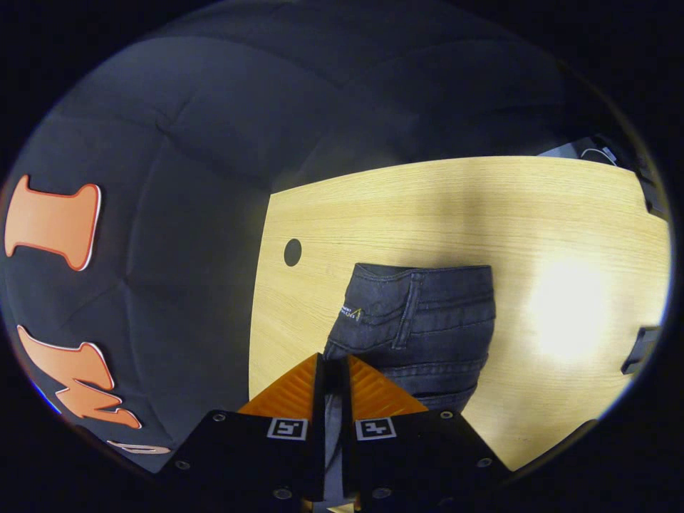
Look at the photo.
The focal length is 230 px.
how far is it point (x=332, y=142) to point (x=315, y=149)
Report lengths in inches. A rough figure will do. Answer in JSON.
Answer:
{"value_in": 2}
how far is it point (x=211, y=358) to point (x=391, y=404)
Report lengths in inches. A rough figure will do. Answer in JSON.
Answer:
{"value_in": 21}
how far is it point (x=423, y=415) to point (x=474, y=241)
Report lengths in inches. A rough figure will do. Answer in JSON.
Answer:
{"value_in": 8}
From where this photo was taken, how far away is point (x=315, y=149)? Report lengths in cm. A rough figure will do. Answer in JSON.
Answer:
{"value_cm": 58}
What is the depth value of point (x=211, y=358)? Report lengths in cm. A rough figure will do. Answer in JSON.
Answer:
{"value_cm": 44}
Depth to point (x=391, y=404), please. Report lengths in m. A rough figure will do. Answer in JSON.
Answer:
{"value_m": 0.08}
